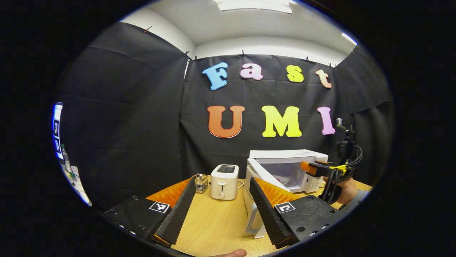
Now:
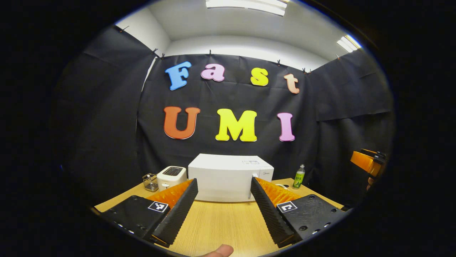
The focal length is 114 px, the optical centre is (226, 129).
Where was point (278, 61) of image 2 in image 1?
[307, 58]
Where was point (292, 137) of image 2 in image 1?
[333, 131]
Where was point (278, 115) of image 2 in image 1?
[317, 109]
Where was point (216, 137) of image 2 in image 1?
[263, 134]
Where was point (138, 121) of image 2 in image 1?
[180, 122]
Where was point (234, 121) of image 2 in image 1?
[279, 117]
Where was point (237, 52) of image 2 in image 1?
[268, 52]
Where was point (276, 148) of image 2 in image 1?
[320, 142]
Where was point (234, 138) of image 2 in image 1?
[281, 134]
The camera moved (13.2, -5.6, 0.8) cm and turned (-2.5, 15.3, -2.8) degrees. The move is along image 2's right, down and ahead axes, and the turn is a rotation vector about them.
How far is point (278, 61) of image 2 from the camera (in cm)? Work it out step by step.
Match in image 1: (307, 58)
Lens distortion: too large to triangulate
Depth ≈ 98.1 cm
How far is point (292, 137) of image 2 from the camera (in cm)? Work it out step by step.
Match in image 1: (333, 131)
Lens distortion: too large to triangulate
Depth ≈ 89.0 cm
